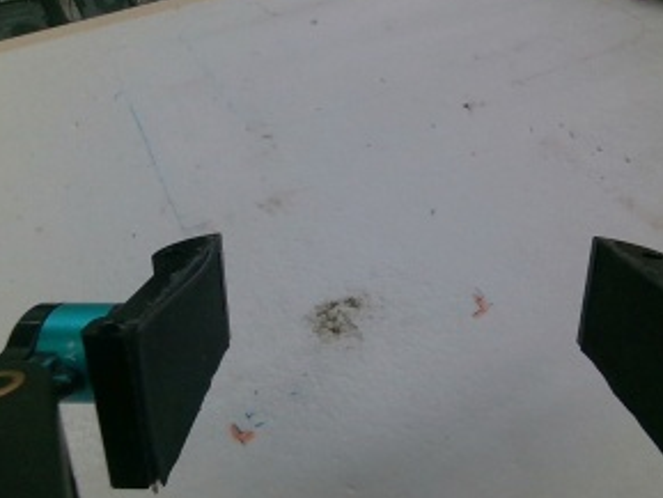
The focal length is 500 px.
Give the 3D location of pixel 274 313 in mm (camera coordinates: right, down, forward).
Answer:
(-22, 25, 196)

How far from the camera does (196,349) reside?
0.284 feet

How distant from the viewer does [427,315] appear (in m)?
0.188

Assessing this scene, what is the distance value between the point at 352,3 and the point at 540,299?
336 millimetres

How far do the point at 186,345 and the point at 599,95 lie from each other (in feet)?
0.989

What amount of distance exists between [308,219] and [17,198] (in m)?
0.154

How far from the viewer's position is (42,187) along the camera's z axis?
0.266 m

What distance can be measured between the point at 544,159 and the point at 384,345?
14.1 centimetres

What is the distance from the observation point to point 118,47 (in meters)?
0.388

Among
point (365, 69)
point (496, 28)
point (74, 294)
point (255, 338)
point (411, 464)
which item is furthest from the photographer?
point (496, 28)

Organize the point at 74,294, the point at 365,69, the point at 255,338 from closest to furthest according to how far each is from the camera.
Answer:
the point at 255,338 < the point at 74,294 < the point at 365,69

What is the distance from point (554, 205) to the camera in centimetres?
22.6

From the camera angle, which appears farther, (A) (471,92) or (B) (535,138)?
(A) (471,92)

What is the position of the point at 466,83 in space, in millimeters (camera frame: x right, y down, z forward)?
(87, -106, 312)

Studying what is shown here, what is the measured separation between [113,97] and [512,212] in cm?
26.3

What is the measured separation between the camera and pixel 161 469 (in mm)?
73

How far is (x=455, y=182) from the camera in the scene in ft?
0.796

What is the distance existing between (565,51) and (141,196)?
11.57 inches

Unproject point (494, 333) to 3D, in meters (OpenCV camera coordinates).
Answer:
(0.060, 0.031, 0.180)

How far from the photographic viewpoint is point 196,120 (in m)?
0.303

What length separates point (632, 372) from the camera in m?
0.085

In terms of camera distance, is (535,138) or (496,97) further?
(496,97)
